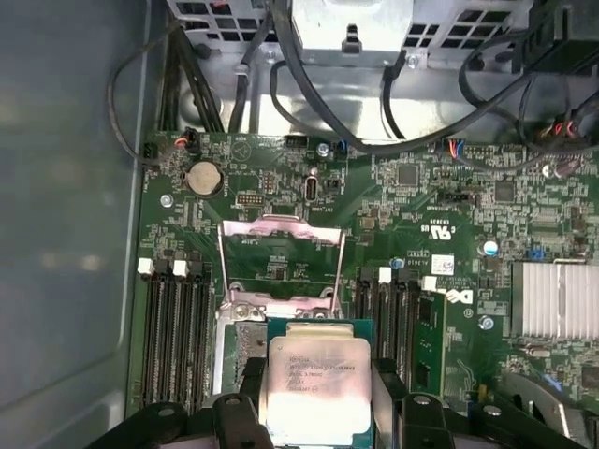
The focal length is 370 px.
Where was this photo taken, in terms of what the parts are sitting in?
Inside an open metal computer case
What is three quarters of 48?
36
How far back from the lens is the finned silver heat sink at (552, 299)? Measure in inches. Answer in a sentence.
The depth at the finned silver heat sink at (552, 299) is 8.2 in.
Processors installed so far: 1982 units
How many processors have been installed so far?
1982 processors have been installed so far.
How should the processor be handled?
Hold it gently by its edges and avoid touching the contacts underneath.
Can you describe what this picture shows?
A gripper holds a processor over a green circuit board inside an open computer case, with an open metal socket frame, memory slots, a finned heat sink and black cables around it.
